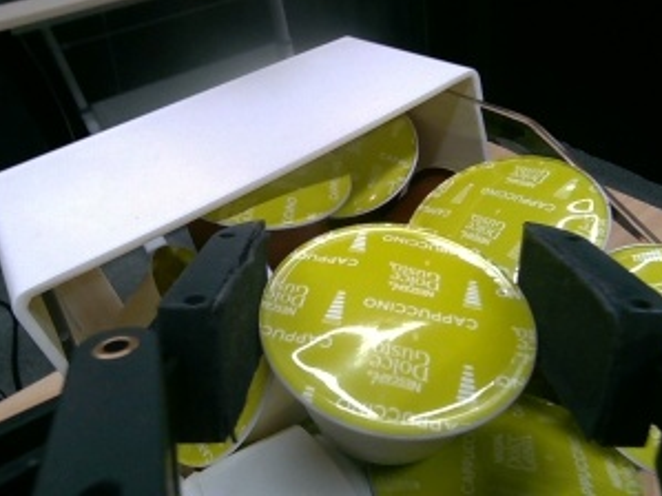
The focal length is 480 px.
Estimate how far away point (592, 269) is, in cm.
7.7
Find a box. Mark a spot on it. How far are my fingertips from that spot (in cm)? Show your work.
Where the fingertips would meet: at (386, 262), depth: about 11.4 cm
Box: at (109, 191), depth: about 12.0 cm
Ahead = object depth - fingertip depth = 12.0 - 11.4 = 0.6 cm
Right of the fingertips: about -6.9 cm
Down from the fingertips: about -1.7 cm
Distance = sqrt(ahead^2 + right^2 + down^2) = sqrt(0.6^2 + (-6.9)^2 + (-1.7)^2) = 7.1 cm
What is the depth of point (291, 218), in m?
0.125
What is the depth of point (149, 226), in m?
0.106
